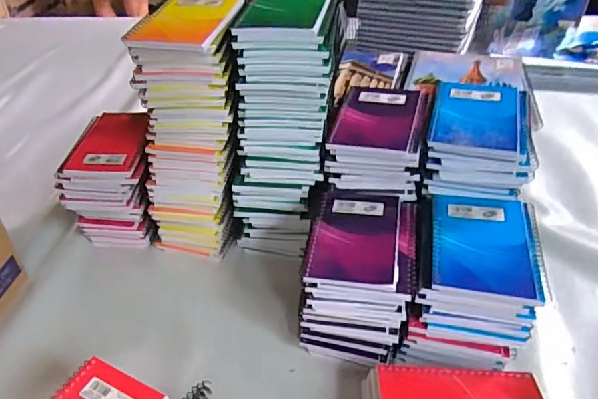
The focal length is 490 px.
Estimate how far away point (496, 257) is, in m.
0.445
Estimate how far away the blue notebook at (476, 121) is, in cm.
51.3
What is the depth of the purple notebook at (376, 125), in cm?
52.3
